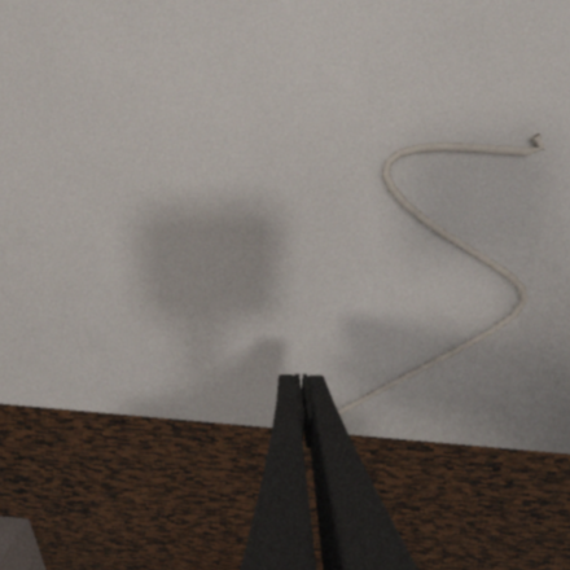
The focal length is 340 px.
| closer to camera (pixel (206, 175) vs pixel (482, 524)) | pixel (206, 175) |
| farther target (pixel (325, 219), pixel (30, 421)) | pixel (30, 421) |
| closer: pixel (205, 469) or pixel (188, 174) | pixel (188, 174) |
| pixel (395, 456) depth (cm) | 121.0 |
